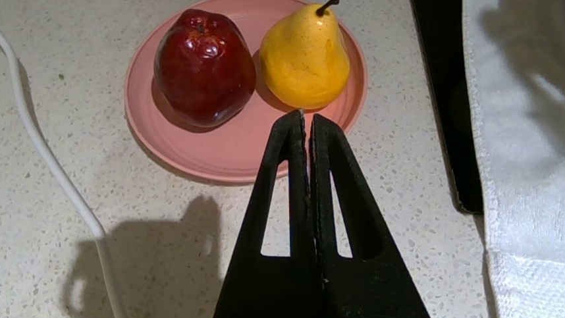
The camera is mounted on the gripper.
From the lens, the white towel at (x=548, y=168) is about 0.315 m away.
The depth of the pink plate at (x=232, y=155) is 0.324 m.
The z-distance from the camera to the spot at (x=323, y=79) is 0.308 m.
From the viewpoint of this photo, the spot at (x=189, y=299) is 0.276 m away.
The scene depth at the spot at (x=172, y=141) is 0.328 m.
Relative to the camera, the spot at (x=40, y=291) sits at a depth of 0.277 m.
The camera's distance to the spot at (x=535, y=237) comes out to 0.292 m.
